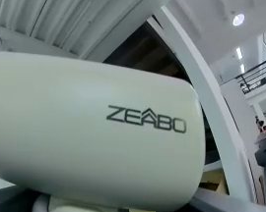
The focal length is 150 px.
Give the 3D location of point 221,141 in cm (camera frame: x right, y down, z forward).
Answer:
(50.6, 19.8, 79.2)

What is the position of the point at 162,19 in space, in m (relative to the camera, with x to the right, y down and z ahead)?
(0.279, -0.778, 1.260)

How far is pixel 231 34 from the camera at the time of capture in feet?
15.470

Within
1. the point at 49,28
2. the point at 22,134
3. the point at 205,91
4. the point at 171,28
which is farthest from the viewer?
the point at 49,28

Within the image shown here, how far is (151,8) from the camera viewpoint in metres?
1.291

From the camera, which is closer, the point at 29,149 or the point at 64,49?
the point at 29,149

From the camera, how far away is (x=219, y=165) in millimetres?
1340

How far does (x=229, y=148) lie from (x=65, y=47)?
6.461 ft

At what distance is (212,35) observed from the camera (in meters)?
4.719

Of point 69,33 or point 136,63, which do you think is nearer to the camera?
point 69,33

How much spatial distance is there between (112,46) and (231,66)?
568.9cm

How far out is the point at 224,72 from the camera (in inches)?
216.55

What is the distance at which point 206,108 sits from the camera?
890 mm

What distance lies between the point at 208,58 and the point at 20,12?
622.7 centimetres

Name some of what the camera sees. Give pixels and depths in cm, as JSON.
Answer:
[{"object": "hair dryer", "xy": [82, 130], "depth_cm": 4.6}]

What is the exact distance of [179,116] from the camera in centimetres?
5.8

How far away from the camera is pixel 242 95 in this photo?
175.0 cm

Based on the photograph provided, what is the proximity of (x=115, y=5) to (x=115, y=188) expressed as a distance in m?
1.676
